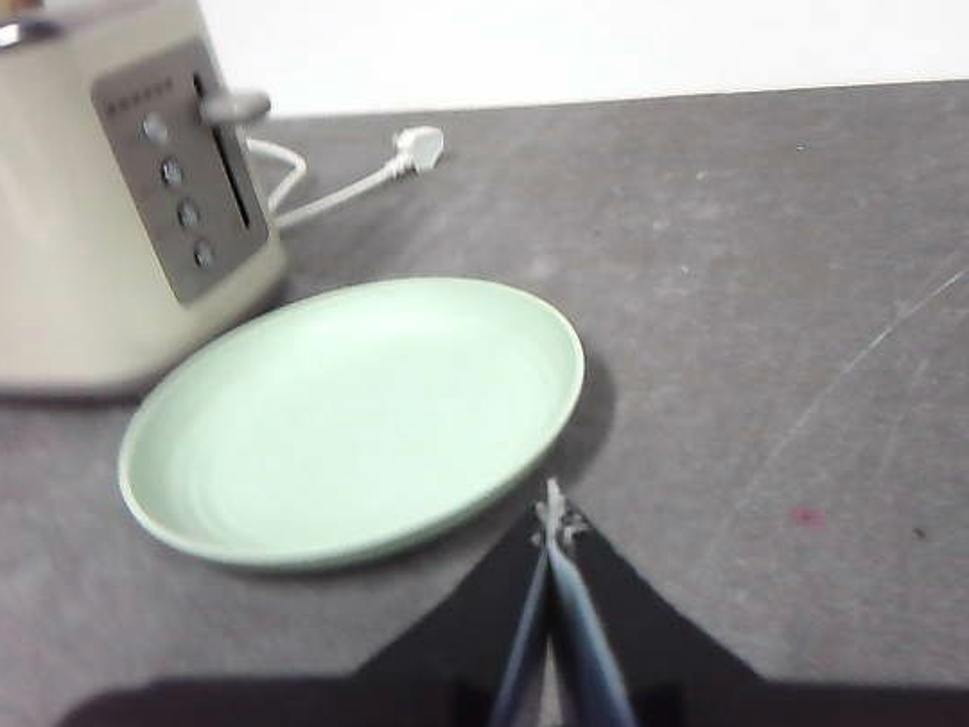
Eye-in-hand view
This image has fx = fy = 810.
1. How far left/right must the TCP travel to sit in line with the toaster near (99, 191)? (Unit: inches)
The left/right gap between the gripper fingers and the toaster near (99, 191) measures 8 inches left.
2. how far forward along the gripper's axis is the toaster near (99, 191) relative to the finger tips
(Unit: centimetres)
The approach-axis offset between the TCP and the toaster near (99, 191) is 24 centimetres.
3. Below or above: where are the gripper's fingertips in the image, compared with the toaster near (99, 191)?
In the image, the gripper's fingertips are below the toaster near (99, 191).
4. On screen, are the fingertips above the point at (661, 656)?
Yes.
